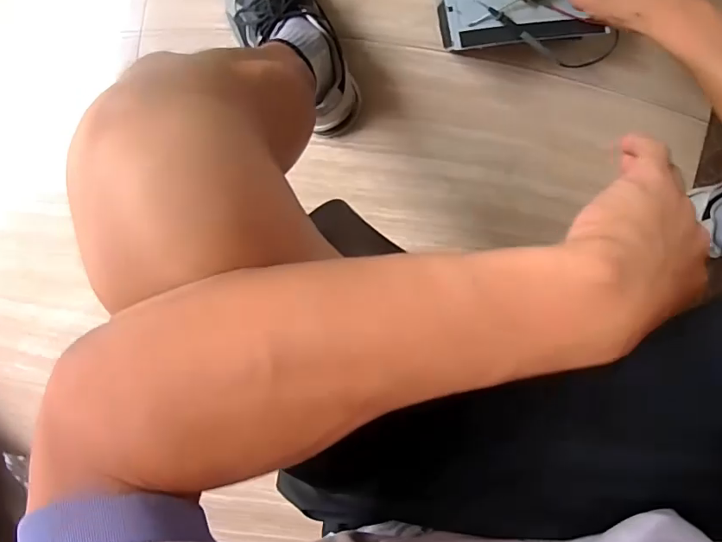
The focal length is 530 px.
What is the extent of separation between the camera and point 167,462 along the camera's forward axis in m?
0.179

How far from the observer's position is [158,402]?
0.600 feet

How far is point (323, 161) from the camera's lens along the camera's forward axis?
657 millimetres

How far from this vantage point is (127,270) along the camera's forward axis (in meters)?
0.206

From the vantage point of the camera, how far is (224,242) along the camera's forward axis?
0.207 metres

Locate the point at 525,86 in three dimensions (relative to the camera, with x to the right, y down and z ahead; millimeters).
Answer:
(200, -241, 628)

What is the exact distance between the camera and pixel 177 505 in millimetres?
193

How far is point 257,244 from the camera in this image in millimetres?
215

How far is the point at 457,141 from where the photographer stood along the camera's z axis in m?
0.643

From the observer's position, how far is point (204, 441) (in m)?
0.179
